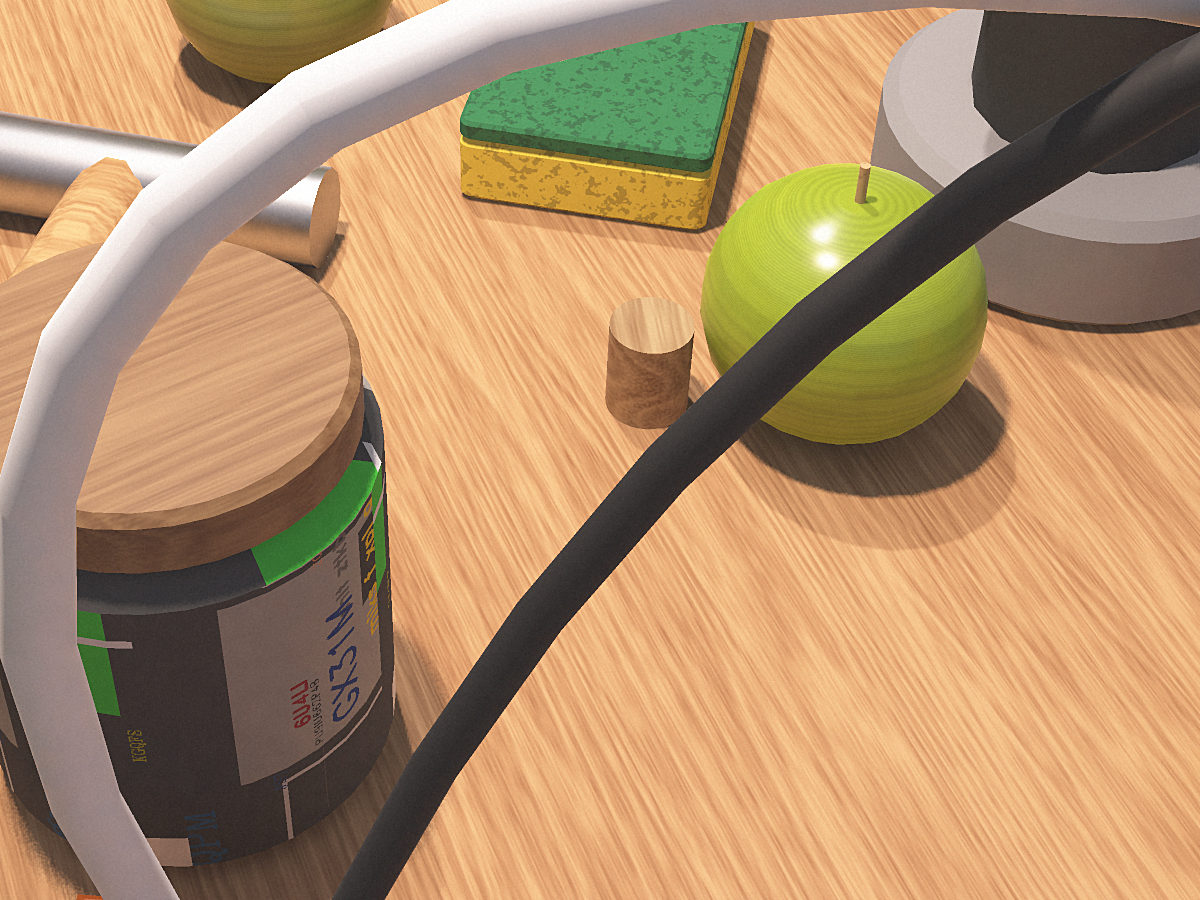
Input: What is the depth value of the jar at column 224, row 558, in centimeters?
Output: 37
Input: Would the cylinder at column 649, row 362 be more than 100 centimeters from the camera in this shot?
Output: No
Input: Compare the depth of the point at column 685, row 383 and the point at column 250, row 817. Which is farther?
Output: point at column 685, row 383
